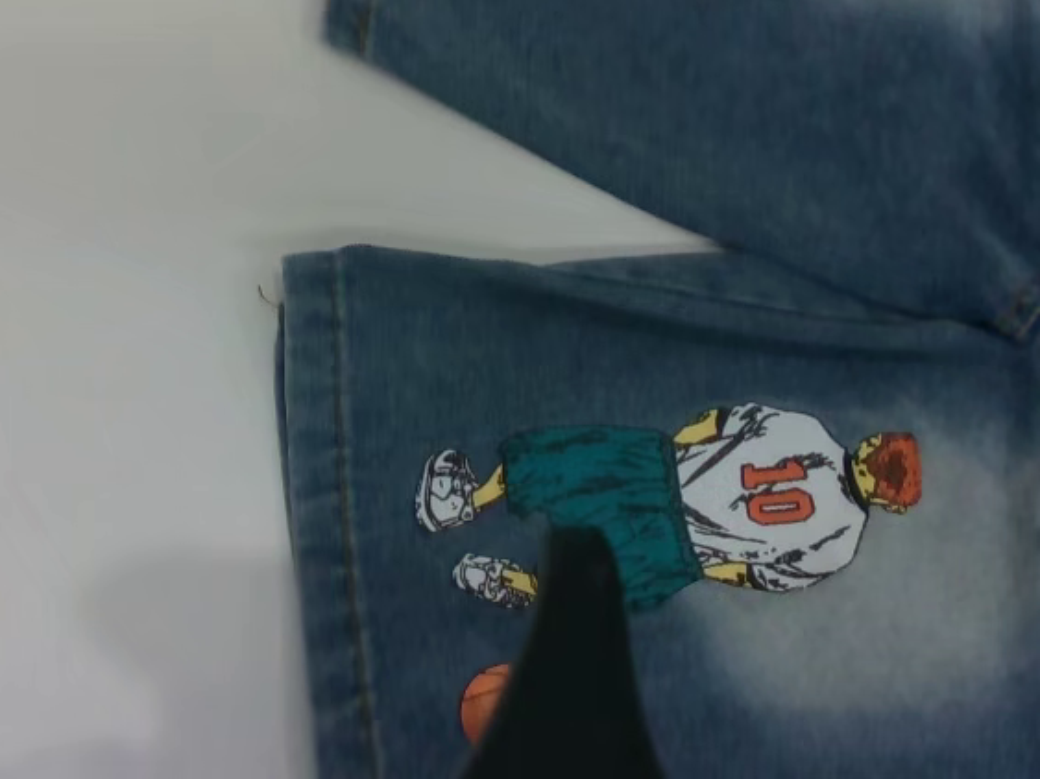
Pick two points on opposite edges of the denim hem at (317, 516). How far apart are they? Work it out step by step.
Physical size: about 1.7 cm
Endpoints: (293, 519), (352, 514)
Apparent size = sqrt((352 - 293)^2 + (519 - 514)^2) = 59 px
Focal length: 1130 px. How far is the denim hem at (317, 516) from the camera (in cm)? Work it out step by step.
Distance from the camera = focal length * physical size / apparent size = 1130 * 1.7 / 59 = 32.6 cm
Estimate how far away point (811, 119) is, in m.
0.410
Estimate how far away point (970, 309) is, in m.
0.394
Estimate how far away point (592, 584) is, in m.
0.110
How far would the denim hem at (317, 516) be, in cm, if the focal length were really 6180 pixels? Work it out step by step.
Distance from the camera = focal length * physical size / apparent size = 6180 * 1.7 / 59 = 178.1 cm
